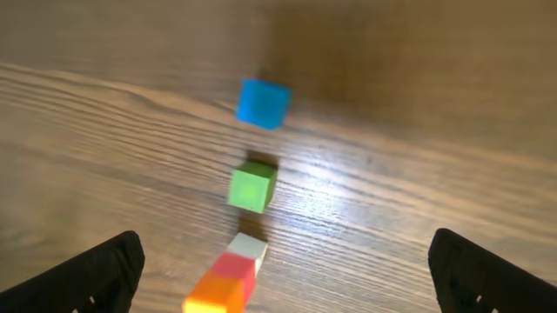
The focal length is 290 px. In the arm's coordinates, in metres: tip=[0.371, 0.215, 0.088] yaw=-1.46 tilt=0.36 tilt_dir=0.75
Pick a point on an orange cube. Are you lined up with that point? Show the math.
Orange cube: at (213, 291)
Where the gripper would land: (312, 172)
Gap right in the image ≈ -0.048 m
Gap up in the image ≈ -0.060 m
Image right, in the arm's axes = (cos(yaw), sin(yaw)) = (cos(-1.46), sin(-1.46)) = (0.111, -0.994)
Image up, in the arm's axes = (-sin(yaw), cos(yaw)) = (0.994, 0.111)
Move = gap right × image right + gap up × image up = -0.048 × (0.111, -0.994) + (-0.060) × (0.994, 0.111) = (-0.065, 0.041) m
Target = tip + move = (0.371, 0.215) + (-0.065, 0.041) = (0.306, 0.256) m
Distance to move = √((-0.065)² + 0.041²) = 0.077 m
Lined up (within 0.02 m)? 0.077 ≥ 0.02, so no
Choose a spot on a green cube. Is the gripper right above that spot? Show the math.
Green cube: at (252, 188)
Where the gripper would land: (312, 172)
Gap right in the image ≈ -0.036 m
Gap up in the image ≈ -0.007 m
Image right, in the arm's axes = (cos(yaw), sin(yaw)) = (cos(-1.46), sin(-1.46)) = (0.111, -0.994)
Image up, in the arm's axes = (-sin(yaw), cos(yaw)) = (0.994, 0.111)
Move = gap right × image right + gap up × image up = -0.036 × (0.111, -0.994) + (-0.007) × (0.994, 0.111) = (-0.011, 0.035) m
Target = tip + move = (0.371, 0.215) + (-0.011, 0.035) = (0.360, 0.250) m
Distance to move = √((-0.011)² + 0.035²) = 0.037 m
Lined up (within 0.02 m)? 0.037 ≥ 0.02, so no
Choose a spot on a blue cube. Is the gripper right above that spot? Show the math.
Blue cube: at (263, 103)
Where the gripper would land: (312, 172)
Gap right in the image ≈ -0.030 m
Gap up in the image ≈ 0.048 m
Image right, in the arm's axes = (cos(yaw), sin(yaw)) = (cos(-1.46), sin(-1.46)) = (0.111, -0.994)
Image up, in the arm's axes = (-sin(yaw), cos(yaw)) = (0.994, 0.111)
Move = gap right × image right + gap up × image up = -0.030 × (0.111, -0.994) + 0.048 × (0.994, 0.111) = (0.044, 0.035) m
Target = tip + move = (0.371, 0.215) + (0.044, 0.035) = (0.415, 0.250) m
Distance to move = √(0.044² + 0.035²) = 0.056 m
Lined up (within 0.02 m)? 0.056 ≥ 0.02, so no
